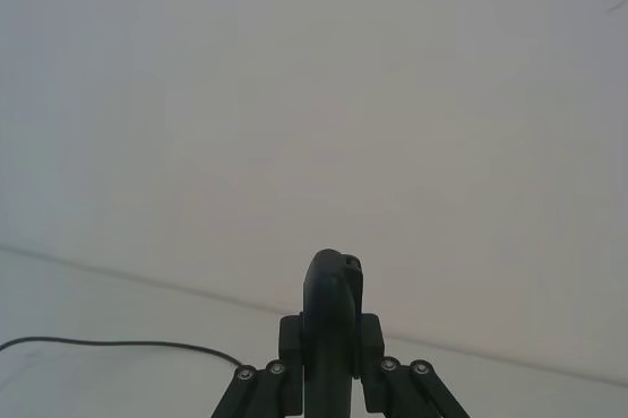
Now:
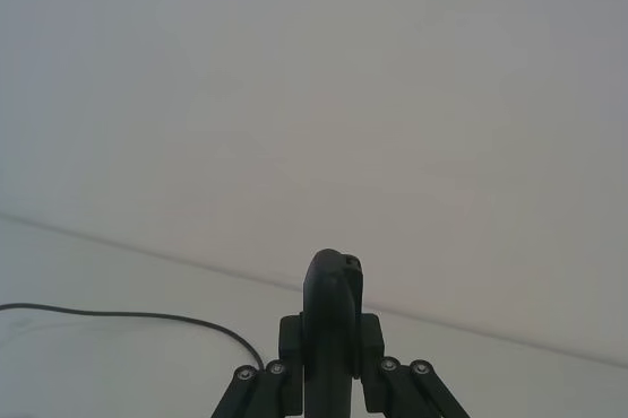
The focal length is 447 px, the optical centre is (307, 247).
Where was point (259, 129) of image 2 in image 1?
[252, 168]
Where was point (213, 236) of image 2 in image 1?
[211, 266]
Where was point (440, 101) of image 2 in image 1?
[415, 142]
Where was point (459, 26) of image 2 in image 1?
[429, 77]
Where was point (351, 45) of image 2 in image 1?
[333, 94]
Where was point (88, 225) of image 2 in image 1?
[92, 257]
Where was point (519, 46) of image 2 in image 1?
[482, 95]
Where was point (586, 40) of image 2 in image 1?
[539, 89]
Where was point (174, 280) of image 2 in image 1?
[176, 309]
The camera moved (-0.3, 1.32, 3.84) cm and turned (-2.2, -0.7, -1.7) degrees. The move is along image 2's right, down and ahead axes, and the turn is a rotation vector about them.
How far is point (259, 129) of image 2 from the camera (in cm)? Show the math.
Match in image 1: (252, 168)
Lens distortion: small
Without the rotation = (252, 168) rotated by (2.2, 0.7, 1.7) degrees = (260, 149)
Parallax in y = 149 - 129 = 20 px
Pixels from centre = 149 - 247 = -98 px
Depth = (focal length * move down - pixels from centre * move ahead) / parallax = (447 * 1.32 - (-98) * 3.84) / 20 = (590.04 - (-376.32)) / 20 = 966.36 / 20 = 48.3 cm
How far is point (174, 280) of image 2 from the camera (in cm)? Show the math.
Match in image 1: (176, 309)
Lens distortion: small
Without the rotation = (176, 309) rotated by (2.2, 0.7, 1.7) degrees = (181, 288)
Parallax in y = 288 - 280 = 8 px, too small to triangulate
Estimated depth: about 53.6 cm
